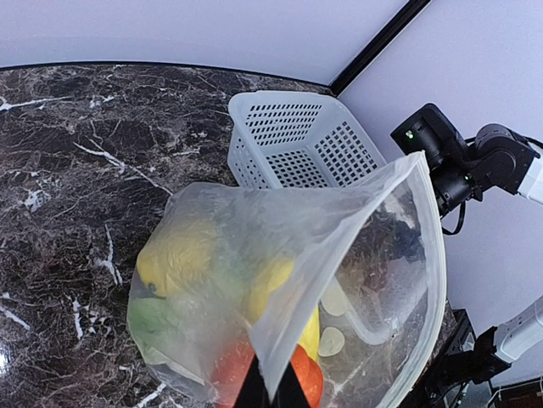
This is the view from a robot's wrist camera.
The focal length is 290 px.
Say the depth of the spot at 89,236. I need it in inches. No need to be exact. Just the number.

11

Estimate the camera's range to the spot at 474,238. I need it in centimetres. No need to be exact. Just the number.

58

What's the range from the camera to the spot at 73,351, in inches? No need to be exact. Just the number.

8

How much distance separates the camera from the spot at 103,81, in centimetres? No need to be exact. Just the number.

38

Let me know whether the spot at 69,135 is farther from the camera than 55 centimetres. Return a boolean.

false

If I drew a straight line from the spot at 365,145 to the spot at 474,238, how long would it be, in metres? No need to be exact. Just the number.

0.39

